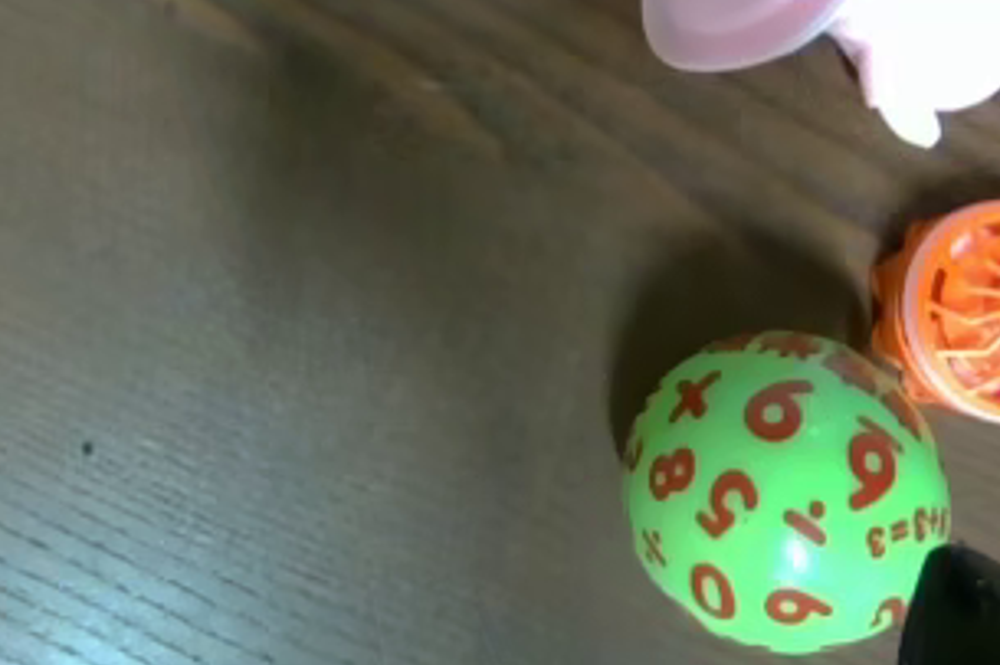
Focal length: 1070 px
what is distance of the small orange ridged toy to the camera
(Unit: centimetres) 24.4 centimetres
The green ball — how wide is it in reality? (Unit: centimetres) 6.2 centimetres
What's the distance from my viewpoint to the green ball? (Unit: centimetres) 19.9 centimetres
